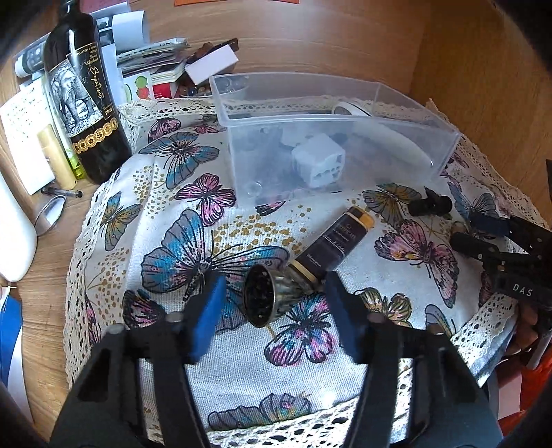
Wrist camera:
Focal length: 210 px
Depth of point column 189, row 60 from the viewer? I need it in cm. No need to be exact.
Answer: The camera is 21 cm from point column 189, row 60.
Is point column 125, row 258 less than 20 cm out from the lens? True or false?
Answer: True.
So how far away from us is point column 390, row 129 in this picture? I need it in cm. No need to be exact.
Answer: It's about 13 cm away.
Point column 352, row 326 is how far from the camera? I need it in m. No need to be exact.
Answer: I'd say 0.07 m.
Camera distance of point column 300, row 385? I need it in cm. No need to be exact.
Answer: Its depth is about 8 cm.
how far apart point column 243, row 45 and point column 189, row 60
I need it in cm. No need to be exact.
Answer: That's roughly 11 cm.
